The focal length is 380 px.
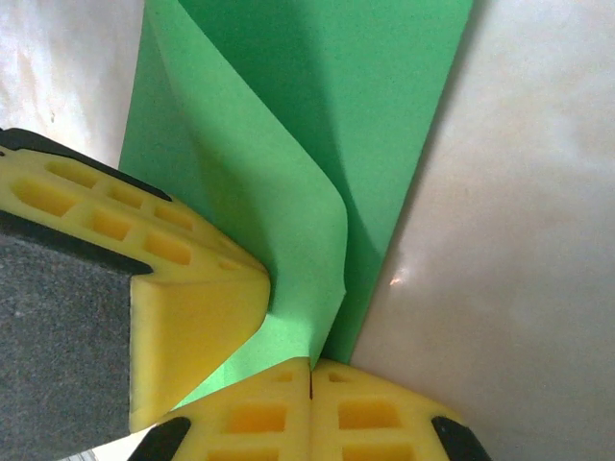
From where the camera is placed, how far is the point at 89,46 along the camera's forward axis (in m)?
0.140

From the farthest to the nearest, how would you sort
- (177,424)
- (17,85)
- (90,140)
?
1. (17,85)
2. (90,140)
3. (177,424)

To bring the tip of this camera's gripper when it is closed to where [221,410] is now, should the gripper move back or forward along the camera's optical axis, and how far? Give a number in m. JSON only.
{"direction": "back", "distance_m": 0.027}

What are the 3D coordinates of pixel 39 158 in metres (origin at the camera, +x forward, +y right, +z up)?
(0.083, -0.060, 0.017)

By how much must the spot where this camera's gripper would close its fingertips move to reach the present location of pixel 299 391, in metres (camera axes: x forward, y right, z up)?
(-0.020, -0.002, 0.005)

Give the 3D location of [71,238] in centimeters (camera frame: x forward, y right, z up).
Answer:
(6.1, -3.9, -0.1)

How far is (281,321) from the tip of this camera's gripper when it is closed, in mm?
15

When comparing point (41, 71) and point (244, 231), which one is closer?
point (244, 231)

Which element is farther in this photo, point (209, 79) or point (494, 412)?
point (209, 79)

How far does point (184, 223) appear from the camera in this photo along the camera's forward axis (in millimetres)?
98

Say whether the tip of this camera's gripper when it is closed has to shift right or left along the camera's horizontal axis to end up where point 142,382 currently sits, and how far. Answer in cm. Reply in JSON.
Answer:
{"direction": "left", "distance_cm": 3.1}

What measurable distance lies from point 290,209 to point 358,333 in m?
0.031

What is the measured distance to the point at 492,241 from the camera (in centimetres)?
6.1

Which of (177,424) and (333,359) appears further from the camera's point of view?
(333,359)

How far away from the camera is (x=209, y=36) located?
0.094m

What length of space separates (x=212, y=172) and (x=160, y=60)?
0.038 m

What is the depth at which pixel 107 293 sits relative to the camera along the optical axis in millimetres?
60

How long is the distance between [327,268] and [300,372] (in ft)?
0.076

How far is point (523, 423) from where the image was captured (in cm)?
6.3

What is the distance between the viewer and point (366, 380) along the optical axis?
7.7cm

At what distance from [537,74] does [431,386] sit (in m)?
0.057

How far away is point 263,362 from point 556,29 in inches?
3.70

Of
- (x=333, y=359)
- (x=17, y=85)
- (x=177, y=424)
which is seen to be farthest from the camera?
(x=17, y=85)

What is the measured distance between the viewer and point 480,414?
0.068 meters

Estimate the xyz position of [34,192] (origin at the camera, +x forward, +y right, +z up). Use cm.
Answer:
(7.3, -5.3, 0.8)

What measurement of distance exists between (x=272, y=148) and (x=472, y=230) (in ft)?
0.145

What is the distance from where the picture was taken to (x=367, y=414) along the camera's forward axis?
0.237 ft
